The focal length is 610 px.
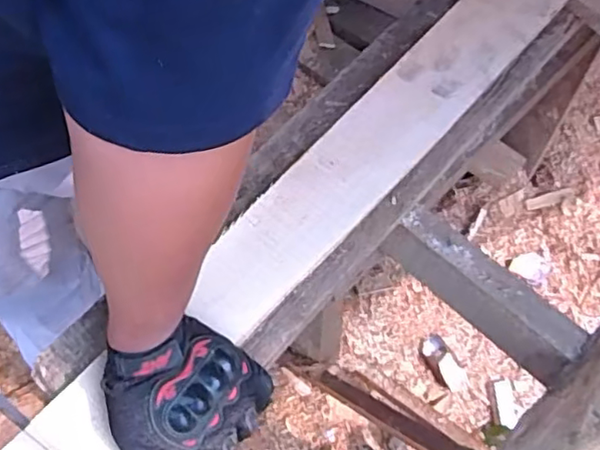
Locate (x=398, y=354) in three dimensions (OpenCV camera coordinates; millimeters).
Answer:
(181, 257, 1273)

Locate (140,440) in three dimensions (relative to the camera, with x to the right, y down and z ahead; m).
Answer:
(-0.128, 0.169, 0.469)

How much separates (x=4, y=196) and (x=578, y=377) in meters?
0.54

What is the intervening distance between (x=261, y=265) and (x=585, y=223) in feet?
3.53

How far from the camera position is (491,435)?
4.408ft

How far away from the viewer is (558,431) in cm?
53.8

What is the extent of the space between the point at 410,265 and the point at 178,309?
30.9 cm

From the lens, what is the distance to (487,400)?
4.483 feet

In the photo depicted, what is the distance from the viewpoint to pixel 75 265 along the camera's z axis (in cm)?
82.3

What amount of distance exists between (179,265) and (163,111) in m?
0.14

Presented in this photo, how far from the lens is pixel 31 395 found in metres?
1.09

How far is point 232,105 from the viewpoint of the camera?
0.892 ft

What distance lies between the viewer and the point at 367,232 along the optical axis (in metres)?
0.59

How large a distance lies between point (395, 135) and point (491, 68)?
0.438ft

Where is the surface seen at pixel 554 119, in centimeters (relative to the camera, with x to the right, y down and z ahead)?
(48.9, -21.1, 131.1)

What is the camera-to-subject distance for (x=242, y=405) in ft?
1.65

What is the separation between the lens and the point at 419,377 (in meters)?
1.31
